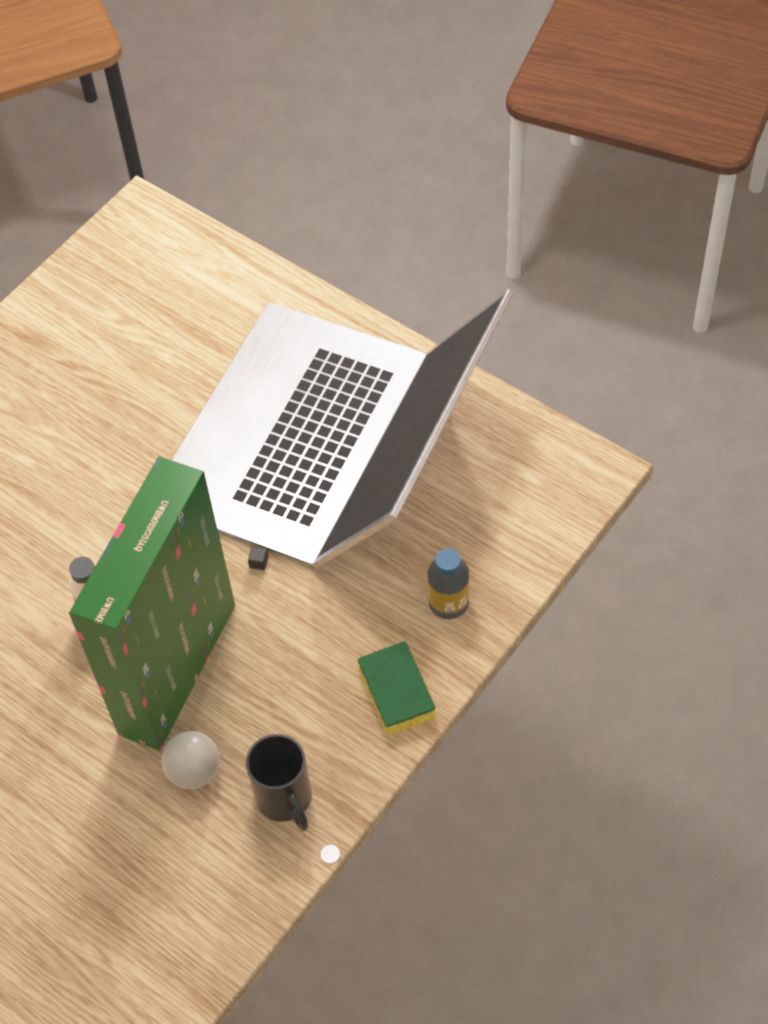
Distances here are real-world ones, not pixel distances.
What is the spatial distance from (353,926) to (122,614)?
1.089 meters

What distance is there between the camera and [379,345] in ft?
7.721

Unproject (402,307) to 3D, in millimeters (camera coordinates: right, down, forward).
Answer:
(36, -398, 3383)

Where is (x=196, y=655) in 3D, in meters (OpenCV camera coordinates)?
(-0.224, 0.172, 2.076)

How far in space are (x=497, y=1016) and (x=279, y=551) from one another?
903 millimetres

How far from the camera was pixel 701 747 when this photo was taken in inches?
112.78

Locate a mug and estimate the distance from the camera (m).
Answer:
[280,770], 2.036 m

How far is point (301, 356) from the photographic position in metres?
2.349

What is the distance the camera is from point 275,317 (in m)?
2.386

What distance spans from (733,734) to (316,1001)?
809 millimetres

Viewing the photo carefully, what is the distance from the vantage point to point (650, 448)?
318.4cm

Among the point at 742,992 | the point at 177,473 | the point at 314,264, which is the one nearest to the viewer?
the point at 177,473

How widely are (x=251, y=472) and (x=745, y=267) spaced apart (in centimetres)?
151.0

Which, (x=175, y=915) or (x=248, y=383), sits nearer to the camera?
(x=175, y=915)

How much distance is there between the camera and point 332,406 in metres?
2.301

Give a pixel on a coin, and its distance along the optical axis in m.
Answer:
(330, 854), 1.980 m

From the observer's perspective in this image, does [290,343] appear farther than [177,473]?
Yes

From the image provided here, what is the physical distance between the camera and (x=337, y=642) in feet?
6.980

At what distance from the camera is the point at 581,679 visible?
2.940 meters
